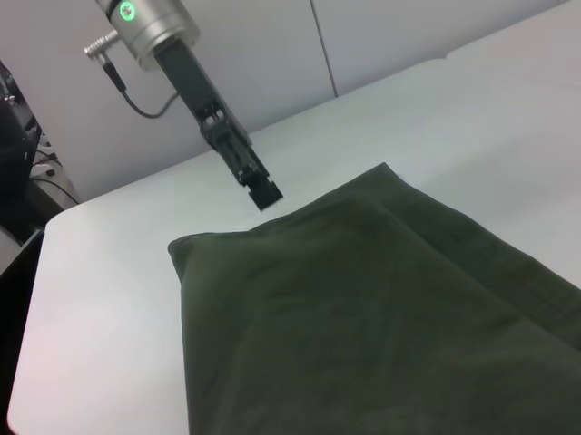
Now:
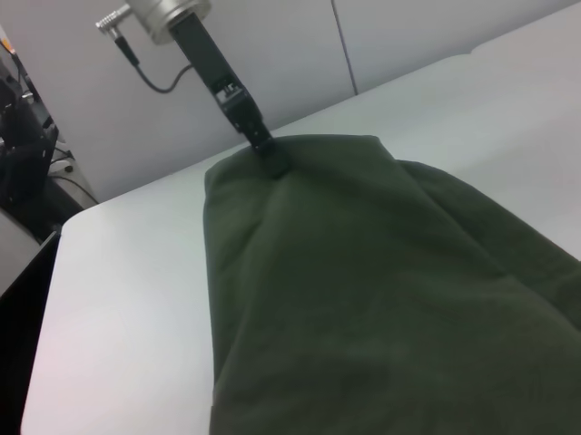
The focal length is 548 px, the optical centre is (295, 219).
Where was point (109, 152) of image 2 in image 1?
[92, 153]
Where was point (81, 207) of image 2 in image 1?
[61, 208]
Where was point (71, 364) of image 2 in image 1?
[56, 359]
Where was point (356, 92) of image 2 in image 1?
[336, 94]
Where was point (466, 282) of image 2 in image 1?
[439, 273]
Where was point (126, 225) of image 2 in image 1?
[109, 224]
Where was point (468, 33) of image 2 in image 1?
[445, 37]
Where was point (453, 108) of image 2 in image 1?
[429, 109]
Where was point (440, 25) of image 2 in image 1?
[417, 29]
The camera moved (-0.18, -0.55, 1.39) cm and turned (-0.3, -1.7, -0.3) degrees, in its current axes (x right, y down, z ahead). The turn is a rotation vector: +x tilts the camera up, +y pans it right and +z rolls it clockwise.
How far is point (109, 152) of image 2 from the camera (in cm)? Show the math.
In image 1: (92, 153)
Lens distortion: small
Corrected for the turn = (92, 153) rotated by (0.3, 1.7, 0.3) degrees = (111, 150)
Parallax in x = 111 - 109 = 2 px, too small to triangulate
Depth ≈ 75.0 cm
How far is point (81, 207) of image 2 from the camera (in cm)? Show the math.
In image 1: (61, 208)
Lens distortion: small
Corrected for the turn = (61, 208) rotated by (0.3, 1.7, 0.3) degrees = (80, 204)
Parallax in y = 204 - 207 = -3 px, too small to triangulate
Depth ≈ 162.1 cm
